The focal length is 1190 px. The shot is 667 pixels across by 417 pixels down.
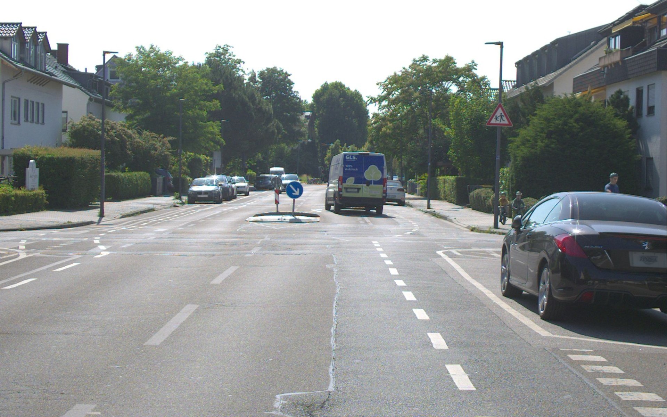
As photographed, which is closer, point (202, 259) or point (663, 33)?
point (202, 259)

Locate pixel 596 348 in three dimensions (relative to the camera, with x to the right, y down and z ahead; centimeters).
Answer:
(242, 131, 1084)

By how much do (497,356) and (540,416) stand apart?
2.58 metres

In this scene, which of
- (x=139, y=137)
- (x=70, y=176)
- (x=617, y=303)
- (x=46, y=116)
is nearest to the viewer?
(x=617, y=303)

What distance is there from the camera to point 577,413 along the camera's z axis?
774 cm

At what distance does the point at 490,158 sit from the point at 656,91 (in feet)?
65.6

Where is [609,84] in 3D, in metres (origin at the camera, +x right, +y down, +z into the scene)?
(12.37, -5.28, 52.99)

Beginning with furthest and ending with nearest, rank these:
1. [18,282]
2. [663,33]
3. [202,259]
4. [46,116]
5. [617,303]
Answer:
[46,116], [663,33], [202,259], [18,282], [617,303]

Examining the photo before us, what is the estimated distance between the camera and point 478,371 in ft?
29.9

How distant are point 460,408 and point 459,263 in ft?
43.5

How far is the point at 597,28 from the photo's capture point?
6781 cm

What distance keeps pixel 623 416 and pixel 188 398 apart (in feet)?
9.41

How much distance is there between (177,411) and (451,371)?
2516 millimetres

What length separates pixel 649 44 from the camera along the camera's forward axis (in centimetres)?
5222

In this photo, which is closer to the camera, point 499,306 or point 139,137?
point 499,306

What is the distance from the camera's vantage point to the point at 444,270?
62.9 ft

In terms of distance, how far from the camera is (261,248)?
2406cm

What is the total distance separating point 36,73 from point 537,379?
199 ft

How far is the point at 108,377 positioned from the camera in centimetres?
871

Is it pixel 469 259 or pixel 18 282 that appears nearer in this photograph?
pixel 18 282

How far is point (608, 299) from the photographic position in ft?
39.6

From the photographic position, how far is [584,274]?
477 inches

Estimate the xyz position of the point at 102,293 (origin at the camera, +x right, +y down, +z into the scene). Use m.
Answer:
(-2.85, 1.10, 14.82)
